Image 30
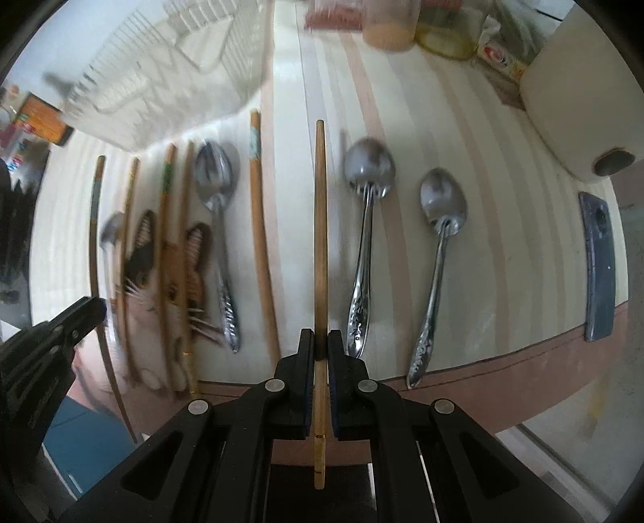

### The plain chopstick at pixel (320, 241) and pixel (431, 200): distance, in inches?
Approx. 3.7 in

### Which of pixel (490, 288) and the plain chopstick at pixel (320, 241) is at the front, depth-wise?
The plain chopstick at pixel (320, 241)

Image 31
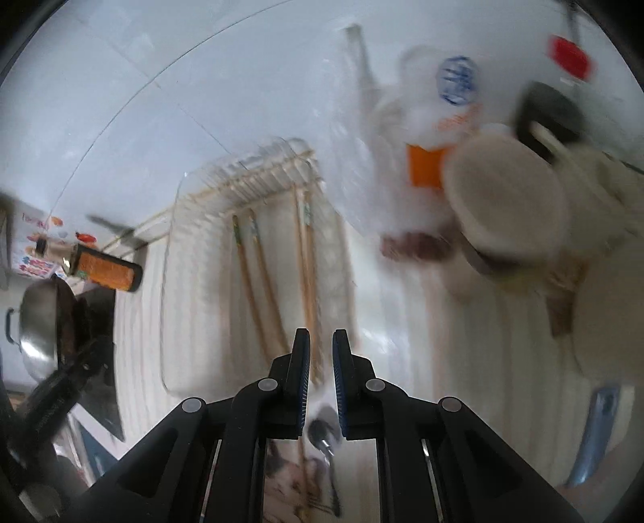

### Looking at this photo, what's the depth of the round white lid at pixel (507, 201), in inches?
Approx. 3.3 in

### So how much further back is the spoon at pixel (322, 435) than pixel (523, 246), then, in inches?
Approx. 6.0 in

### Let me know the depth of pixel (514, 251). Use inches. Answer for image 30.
Approx. 6.2 in

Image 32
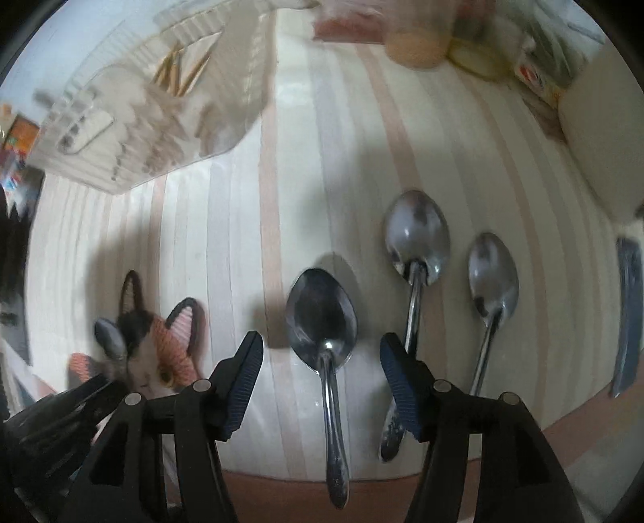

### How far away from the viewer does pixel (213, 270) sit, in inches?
Approx. 5.5 in

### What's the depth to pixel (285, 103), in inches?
Approx. 5.7 in

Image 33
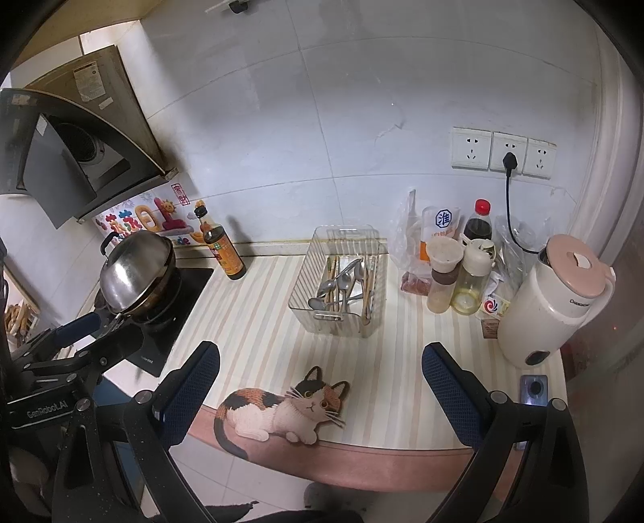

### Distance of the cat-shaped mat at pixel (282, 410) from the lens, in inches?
Approx. 17.1 in

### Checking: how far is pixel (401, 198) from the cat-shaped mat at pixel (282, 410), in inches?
Approx. 20.4 in

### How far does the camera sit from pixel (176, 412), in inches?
Approx. 2.7 in

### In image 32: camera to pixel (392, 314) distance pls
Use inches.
Approx. 4.8 in

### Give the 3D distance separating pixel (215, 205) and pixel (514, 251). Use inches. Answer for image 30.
Approx. 9.7 in

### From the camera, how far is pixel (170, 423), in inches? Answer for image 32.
Approx. 2.3 in

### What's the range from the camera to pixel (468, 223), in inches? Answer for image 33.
Approx. 17.1 in

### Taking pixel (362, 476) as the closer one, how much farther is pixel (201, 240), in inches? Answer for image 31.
Approx. 5.9 in

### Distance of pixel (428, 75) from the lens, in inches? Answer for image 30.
Approx. 6.7 in

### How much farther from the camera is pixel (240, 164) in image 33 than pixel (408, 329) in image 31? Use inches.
12.3 in

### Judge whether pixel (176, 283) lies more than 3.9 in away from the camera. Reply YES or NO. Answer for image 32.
YES

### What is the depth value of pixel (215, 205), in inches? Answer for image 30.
Approx. 7.2 in

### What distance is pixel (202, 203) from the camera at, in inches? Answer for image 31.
Approx. 13.2 in

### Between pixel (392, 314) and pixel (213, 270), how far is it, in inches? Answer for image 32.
Approx. 4.1 in

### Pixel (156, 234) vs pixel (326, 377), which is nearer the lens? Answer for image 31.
Pixel (326, 377)

